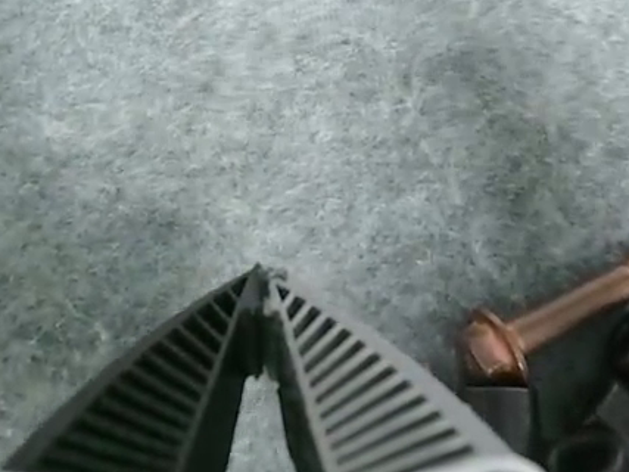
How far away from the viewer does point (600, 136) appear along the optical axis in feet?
0.60

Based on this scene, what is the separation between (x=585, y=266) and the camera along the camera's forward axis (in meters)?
0.17

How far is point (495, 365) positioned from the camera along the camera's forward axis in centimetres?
15.7

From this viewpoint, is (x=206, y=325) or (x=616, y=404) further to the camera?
(x=616, y=404)

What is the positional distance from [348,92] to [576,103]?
0.208 feet

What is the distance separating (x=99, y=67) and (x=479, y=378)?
0.14 meters

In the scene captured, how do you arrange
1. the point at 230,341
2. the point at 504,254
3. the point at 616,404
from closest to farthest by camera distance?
1. the point at 230,341
2. the point at 616,404
3. the point at 504,254

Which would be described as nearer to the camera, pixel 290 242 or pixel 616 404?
pixel 616 404

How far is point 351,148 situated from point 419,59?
3.4cm

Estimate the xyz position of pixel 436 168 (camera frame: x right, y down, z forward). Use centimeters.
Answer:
(3.3, -1.8, 18.2)

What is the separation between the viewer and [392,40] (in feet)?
0.63

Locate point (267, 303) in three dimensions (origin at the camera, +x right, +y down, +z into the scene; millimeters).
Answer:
(-9, 13, 125)

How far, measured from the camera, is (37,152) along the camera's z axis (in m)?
0.18

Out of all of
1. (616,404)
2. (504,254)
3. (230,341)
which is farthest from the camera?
(504,254)

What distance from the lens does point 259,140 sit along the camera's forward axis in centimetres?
18.5

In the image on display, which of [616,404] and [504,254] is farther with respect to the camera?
[504,254]

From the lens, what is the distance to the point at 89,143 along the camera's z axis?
185mm

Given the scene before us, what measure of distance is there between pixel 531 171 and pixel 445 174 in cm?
2.3

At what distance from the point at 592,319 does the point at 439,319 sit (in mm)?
37

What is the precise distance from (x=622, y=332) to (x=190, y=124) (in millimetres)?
124

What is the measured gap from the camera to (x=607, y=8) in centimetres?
19.5

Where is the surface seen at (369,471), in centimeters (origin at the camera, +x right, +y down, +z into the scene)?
(0.7, 2.8, 8.3)

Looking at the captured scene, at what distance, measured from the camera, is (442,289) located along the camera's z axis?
173 mm
